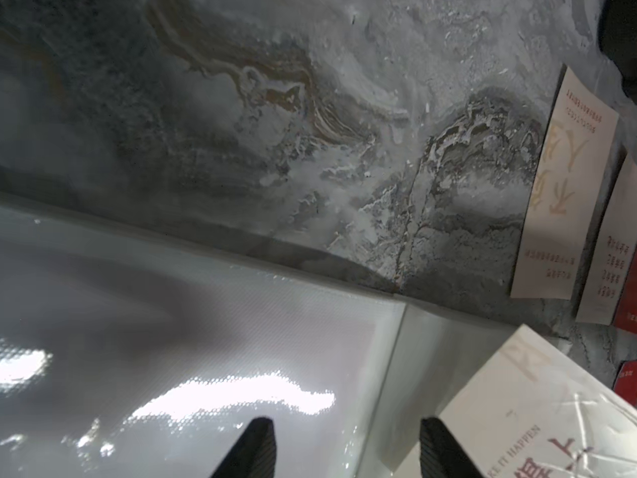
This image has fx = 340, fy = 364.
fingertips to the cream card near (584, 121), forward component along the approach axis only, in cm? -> Close to 19.3 cm.
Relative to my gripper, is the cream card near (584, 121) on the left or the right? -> Easy: right.
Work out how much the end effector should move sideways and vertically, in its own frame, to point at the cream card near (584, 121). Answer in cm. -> You'd move 16.8 cm to the right and 5.5 cm up.
